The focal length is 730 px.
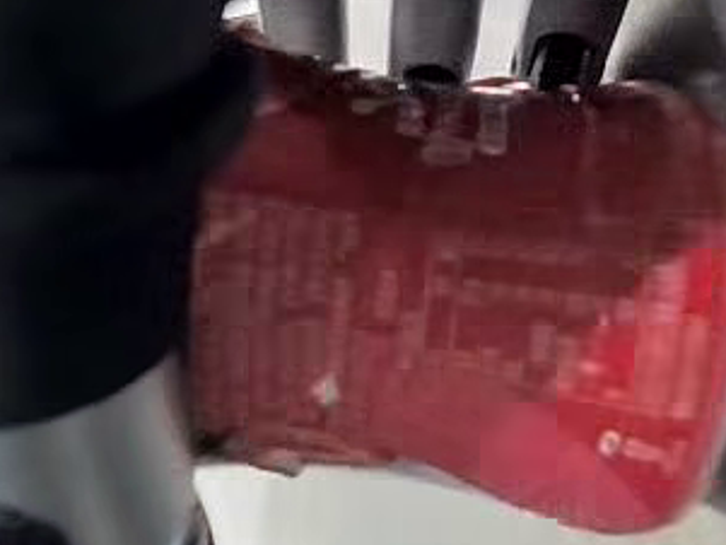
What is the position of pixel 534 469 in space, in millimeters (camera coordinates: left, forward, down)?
(-21, 94, 24)

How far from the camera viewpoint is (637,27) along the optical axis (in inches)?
6.44

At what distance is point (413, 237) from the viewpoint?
9.0 cm

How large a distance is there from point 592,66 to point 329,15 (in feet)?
0.162

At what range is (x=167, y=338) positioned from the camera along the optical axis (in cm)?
7.2

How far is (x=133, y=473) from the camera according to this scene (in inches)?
2.97

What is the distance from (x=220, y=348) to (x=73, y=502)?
0.026m

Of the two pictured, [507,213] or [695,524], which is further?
[695,524]

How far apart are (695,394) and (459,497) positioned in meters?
0.146

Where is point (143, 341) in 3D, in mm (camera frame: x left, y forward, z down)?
(21, 69, 7)

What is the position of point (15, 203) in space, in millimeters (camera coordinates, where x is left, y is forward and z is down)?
(26, 53, -5)

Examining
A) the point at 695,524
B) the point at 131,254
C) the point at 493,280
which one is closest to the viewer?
the point at 131,254

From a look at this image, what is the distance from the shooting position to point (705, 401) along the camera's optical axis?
8.9 centimetres

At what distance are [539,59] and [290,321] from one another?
0.074m

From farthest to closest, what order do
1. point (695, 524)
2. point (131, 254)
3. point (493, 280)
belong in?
point (695, 524)
point (493, 280)
point (131, 254)

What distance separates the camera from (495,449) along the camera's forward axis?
93mm

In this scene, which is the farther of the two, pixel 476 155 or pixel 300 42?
pixel 300 42

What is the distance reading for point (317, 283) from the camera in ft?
0.296

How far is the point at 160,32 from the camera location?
0.053m

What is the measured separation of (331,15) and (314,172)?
2.39 inches

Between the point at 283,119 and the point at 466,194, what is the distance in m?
0.025

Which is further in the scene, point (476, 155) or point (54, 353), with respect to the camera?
point (476, 155)

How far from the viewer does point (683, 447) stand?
9.0 centimetres
